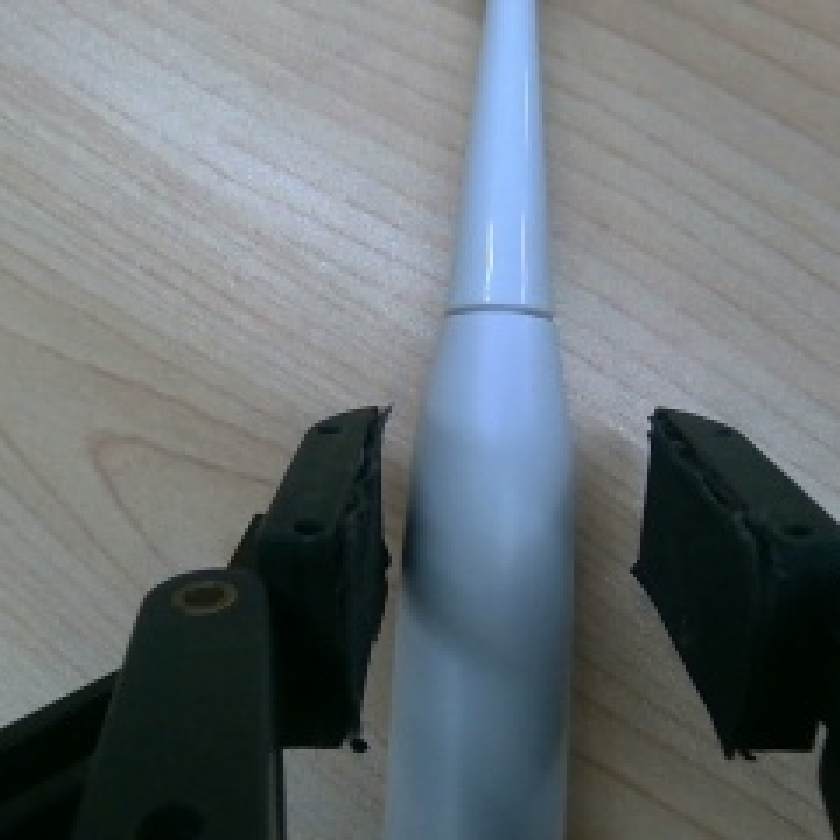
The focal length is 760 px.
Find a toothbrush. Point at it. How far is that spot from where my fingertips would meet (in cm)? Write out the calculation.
Where the fingertips would meet: at (509, 478), depth ≈ 11.2 cm
Toothbrush: at (481, 726), depth ≈ 8.6 cm
Ahead = object depth - fingertip depth = 8.6 - 11.2 = -2.6 cm
Right of the fingertips ≈ -0.5 cm
Down from the fingertips ≈ 2.6 cm
Distance = sqrt(ahead^2 + right^2 + down^2) = sqrt((-2.6)^2 + (-0.5)^2 + 2.6^2) = 3.7 cm
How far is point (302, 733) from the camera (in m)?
0.076
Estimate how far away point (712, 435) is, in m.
0.088
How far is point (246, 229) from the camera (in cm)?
12.5
